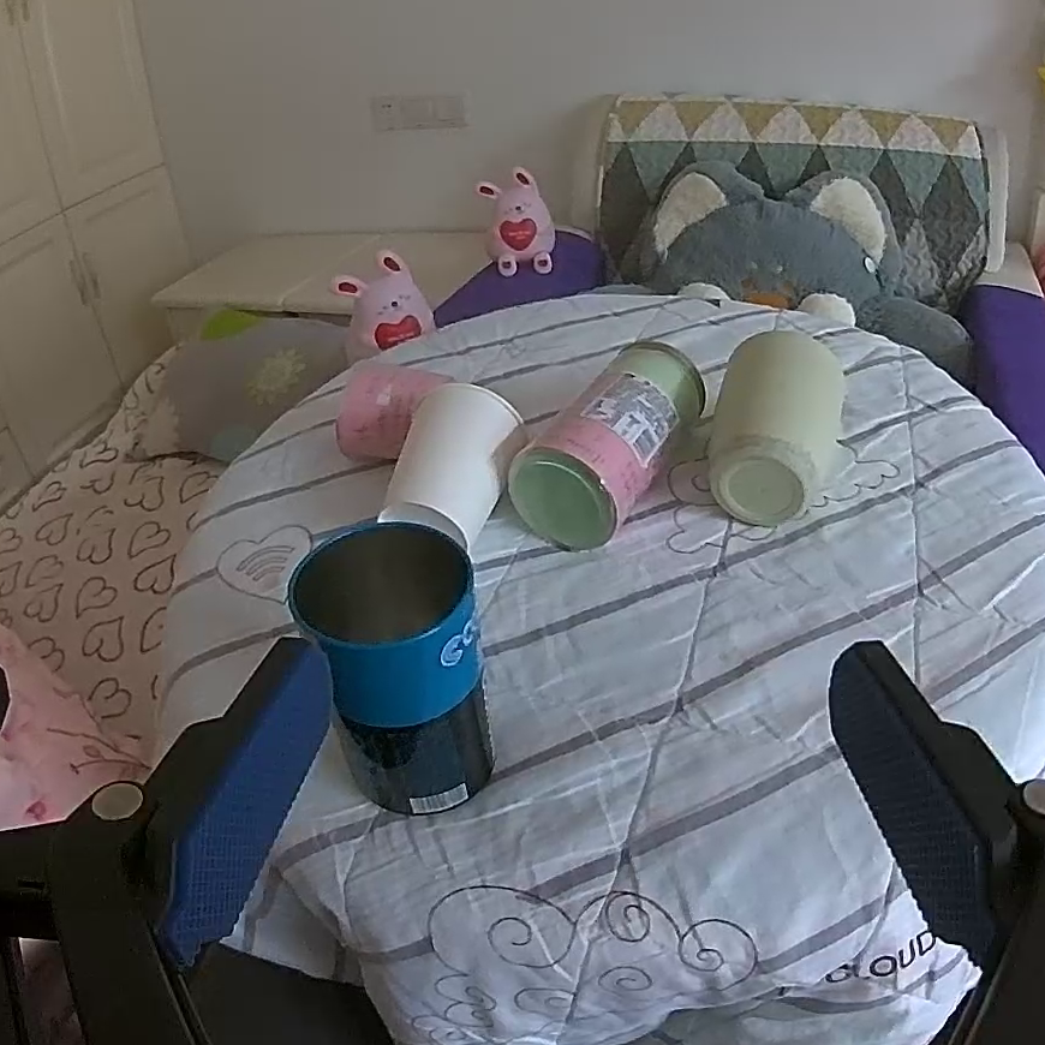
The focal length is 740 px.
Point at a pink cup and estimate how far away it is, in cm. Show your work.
Position in the image: (380, 394)
Opposite edges: (377, 458), (402, 365)
Apparent span = sqrt((402 - 377)^2 + (458 - 365)^2) = 96 px
True span ≈ 6.3 cm
Distance from the camera = focal length * true span / apparent span = 740 * 6.3 / 96 = 48.6 cm
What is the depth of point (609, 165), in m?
1.230
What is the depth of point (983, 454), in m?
0.444
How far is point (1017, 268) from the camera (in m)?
1.057
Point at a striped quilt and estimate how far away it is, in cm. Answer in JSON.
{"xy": [673, 897], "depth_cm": 24.3}
